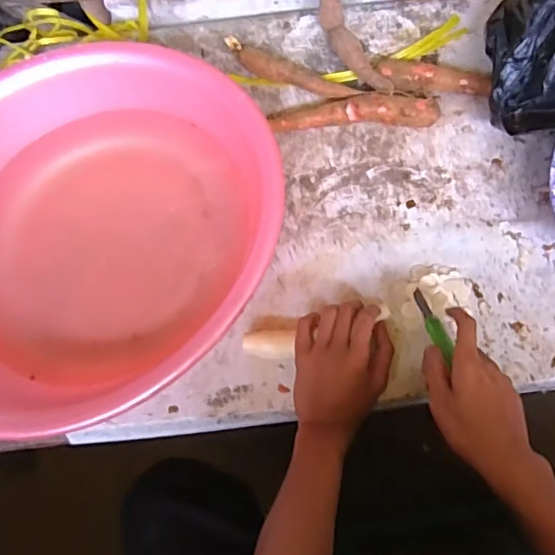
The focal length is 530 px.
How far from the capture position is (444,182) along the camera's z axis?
619mm

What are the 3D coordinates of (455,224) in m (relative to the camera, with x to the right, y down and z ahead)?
(0.213, -0.064, 0.595)

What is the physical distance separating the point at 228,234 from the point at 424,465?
1.192 feet

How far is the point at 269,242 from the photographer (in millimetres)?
516

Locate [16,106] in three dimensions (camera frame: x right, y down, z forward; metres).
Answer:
(-0.295, -0.204, 0.651)

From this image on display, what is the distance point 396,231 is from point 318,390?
20.6cm

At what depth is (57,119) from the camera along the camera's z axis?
66.4 cm

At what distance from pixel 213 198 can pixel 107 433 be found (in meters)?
0.277

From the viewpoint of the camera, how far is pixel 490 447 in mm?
422

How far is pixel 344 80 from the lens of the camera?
0.688m

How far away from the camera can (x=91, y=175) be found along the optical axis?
2.215ft

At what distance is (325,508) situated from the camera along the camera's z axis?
0.435 meters

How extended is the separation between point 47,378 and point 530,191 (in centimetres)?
57.2

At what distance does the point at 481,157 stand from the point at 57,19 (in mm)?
609

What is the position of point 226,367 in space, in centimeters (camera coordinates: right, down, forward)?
(-4.8, 9.3, 59.9)

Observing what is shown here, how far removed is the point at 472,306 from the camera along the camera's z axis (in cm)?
56.3

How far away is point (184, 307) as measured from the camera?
617 mm

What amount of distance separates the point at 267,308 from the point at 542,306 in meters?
0.305
